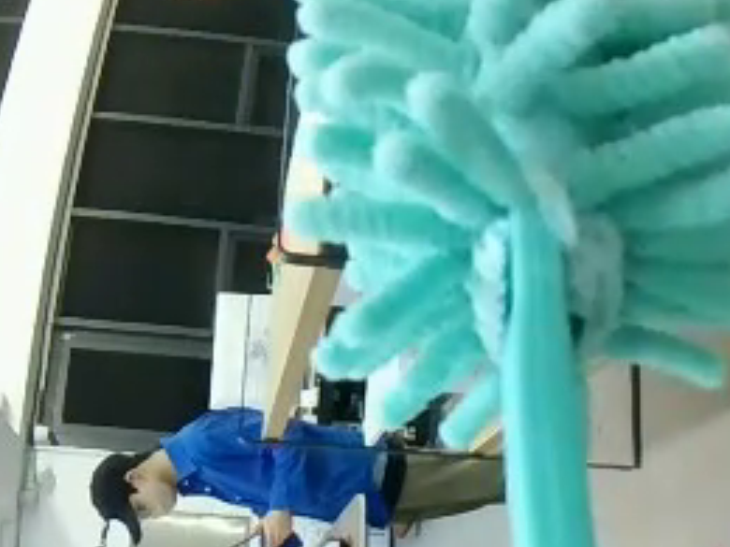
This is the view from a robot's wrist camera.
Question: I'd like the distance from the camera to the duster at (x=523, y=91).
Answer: 0.5 feet.

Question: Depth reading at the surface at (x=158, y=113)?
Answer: 22.0 feet.

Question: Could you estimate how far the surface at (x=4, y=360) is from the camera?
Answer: 19.1 feet.

